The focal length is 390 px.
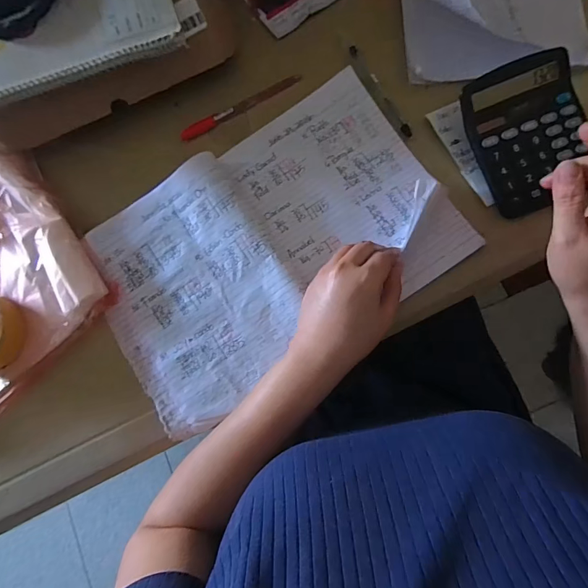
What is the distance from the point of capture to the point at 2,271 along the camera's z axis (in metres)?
0.440

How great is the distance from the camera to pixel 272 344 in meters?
0.397

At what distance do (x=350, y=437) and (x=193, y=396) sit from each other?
170 mm

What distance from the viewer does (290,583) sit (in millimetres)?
207

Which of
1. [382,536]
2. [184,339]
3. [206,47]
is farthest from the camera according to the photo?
[206,47]

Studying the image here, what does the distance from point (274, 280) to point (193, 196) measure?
128 millimetres

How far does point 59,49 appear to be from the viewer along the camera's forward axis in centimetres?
41.8

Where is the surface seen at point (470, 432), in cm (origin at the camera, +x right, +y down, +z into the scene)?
(13.4, 10.5, 28.3)

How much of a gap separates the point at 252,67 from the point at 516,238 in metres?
0.357

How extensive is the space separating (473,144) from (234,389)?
355 millimetres

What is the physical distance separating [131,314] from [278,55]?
0.342m

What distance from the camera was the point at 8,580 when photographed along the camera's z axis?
1.002 metres

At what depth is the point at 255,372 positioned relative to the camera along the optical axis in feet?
1.289

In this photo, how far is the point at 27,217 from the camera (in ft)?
1.432

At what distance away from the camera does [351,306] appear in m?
0.329

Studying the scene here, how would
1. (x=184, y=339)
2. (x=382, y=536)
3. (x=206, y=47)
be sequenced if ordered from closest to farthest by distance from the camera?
1. (x=382, y=536)
2. (x=184, y=339)
3. (x=206, y=47)

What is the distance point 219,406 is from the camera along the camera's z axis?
390 mm

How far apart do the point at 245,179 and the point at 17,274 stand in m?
0.262

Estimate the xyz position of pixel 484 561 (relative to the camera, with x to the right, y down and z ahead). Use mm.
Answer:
(102, 143, 197)

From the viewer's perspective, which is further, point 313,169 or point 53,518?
point 53,518

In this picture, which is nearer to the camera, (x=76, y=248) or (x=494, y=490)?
(x=494, y=490)

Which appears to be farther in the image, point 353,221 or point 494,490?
point 353,221

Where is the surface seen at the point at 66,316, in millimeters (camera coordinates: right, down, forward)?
(-229, 24, 410)
